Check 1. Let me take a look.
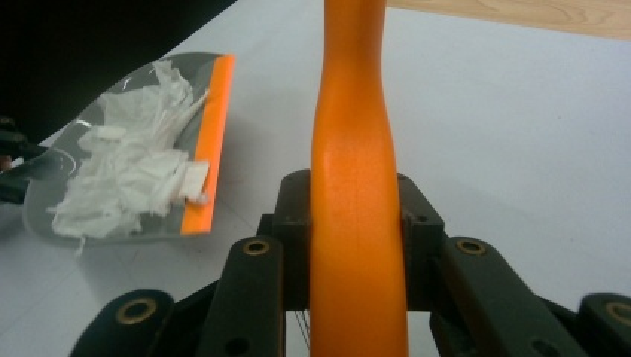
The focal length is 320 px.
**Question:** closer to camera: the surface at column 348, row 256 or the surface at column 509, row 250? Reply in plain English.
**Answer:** In the depth comparison of the surface at column 348, row 256 and the surface at column 509, row 250, the closer one is the surface at column 348, row 256.

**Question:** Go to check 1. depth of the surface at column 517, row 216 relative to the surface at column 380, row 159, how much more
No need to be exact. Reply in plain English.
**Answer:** The range offset of the surface at column 517, row 216 beyond the surface at column 380, row 159 is 0.11 m.

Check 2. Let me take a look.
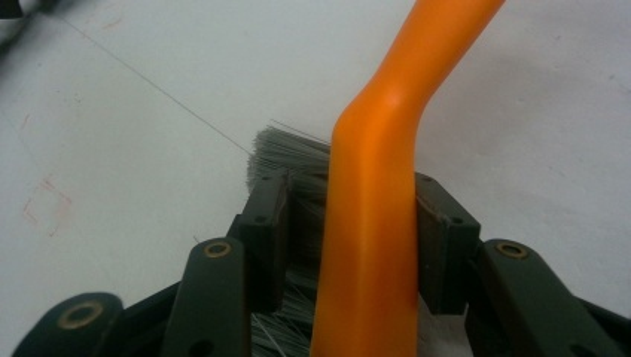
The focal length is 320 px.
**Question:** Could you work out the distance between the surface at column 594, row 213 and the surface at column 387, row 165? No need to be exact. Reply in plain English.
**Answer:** The surface at column 594, row 213 and the surface at column 387, row 165 sit about 0.07 m from each other.

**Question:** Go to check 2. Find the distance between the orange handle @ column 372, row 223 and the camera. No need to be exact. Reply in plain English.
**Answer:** Along the camera's viewing axis, the orange handle @ column 372, row 223 is 0.08 m out.

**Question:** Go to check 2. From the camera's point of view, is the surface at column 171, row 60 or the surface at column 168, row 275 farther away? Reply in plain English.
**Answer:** Between the surface at column 168, row 275 and the surface at column 171, row 60, the greater distance from the camera belongs to the surface at column 171, row 60.

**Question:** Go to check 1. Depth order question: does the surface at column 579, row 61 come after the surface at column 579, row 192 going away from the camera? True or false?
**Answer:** True.

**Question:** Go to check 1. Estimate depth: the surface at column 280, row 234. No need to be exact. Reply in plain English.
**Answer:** Measured from the camera, the surface at column 280, row 234 is 0.08 m away.

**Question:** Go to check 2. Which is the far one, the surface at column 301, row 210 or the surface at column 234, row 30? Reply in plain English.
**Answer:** When the surface at column 301, row 210 and the surface at column 234, row 30 are compared by camera distance, the farther is the surface at column 234, row 30.

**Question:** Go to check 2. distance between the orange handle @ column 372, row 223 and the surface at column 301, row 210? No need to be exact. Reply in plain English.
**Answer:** The distance separating the orange handle @ column 372, row 223 and the surface at column 301, row 210 is roughly 0.04 m.

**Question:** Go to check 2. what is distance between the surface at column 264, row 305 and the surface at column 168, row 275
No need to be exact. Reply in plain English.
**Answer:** The surface at column 264, row 305 and the surface at column 168, row 275 are 0.09 m apart.

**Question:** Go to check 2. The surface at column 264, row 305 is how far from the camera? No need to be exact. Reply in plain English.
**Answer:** Along the camera's viewing axis, the surface at column 264, row 305 is 0.08 m out.

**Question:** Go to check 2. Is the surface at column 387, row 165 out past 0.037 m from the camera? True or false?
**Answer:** True.

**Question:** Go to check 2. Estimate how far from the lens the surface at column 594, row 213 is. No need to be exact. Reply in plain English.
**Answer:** The distance from the camera to the surface at column 594, row 213 comes out to 0.10 m.

